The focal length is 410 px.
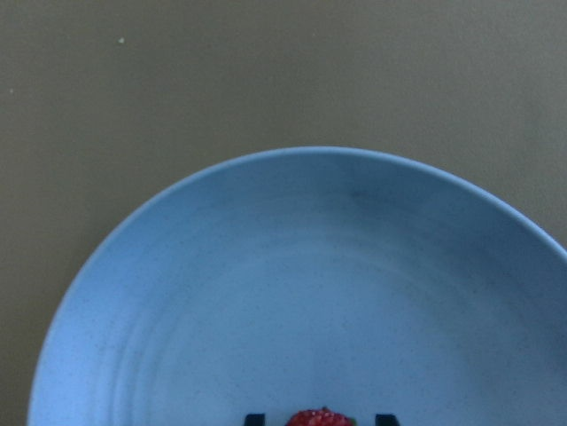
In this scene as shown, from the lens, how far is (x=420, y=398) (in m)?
0.156

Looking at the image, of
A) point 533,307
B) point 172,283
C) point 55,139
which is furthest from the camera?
point 55,139

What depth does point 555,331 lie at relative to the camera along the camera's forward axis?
0.144 m

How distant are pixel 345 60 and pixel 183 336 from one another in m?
0.135

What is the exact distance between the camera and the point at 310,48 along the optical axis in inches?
7.01

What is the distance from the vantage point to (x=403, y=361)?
15.8cm

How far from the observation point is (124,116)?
19.2 centimetres

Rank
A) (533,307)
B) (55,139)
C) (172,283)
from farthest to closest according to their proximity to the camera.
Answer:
(55,139), (172,283), (533,307)

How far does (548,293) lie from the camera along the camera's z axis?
14.3cm

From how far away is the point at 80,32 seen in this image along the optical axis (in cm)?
20.0

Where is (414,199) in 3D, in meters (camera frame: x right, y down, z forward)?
(0.048, -0.005, 0.152)

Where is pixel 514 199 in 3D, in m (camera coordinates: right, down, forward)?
(0.089, -0.005, 0.159)

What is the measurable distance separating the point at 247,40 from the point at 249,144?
0.047m

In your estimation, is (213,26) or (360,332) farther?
(213,26)

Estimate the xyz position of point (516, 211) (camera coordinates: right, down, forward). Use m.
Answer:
(0.081, 0.000, 0.144)

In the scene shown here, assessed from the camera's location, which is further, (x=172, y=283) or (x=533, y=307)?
(x=172, y=283)

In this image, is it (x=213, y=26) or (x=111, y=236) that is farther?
(x=213, y=26)

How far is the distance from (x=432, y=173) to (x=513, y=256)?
42 mm

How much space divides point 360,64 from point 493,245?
0.090 meters

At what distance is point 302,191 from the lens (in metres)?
0.159

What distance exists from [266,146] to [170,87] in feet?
0.178

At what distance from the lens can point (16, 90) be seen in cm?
20.4

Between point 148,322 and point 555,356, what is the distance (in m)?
0.154
